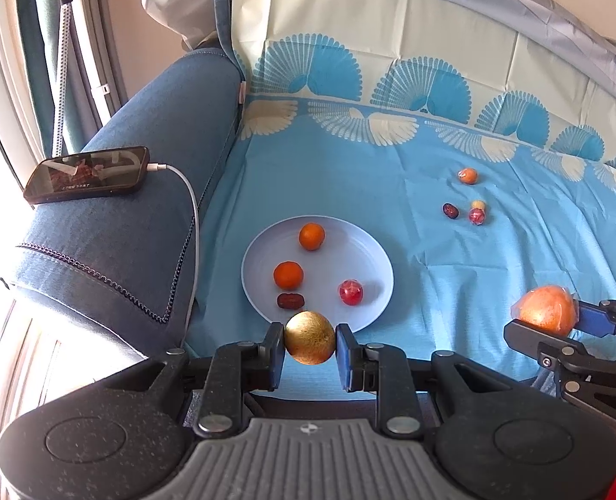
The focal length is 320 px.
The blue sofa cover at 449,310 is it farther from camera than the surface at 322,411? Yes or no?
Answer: yes
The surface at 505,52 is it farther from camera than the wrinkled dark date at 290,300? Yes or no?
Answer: yes
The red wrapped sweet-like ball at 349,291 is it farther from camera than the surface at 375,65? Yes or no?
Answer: no
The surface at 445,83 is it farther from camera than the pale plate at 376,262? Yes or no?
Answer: yes
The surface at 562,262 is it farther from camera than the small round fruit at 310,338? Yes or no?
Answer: yes
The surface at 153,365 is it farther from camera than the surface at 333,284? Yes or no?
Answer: no
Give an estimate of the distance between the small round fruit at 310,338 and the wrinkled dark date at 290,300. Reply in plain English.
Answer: They're about 0.251 metres apart.
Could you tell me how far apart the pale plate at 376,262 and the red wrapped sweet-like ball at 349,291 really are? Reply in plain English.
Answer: 0.073 metres or so.
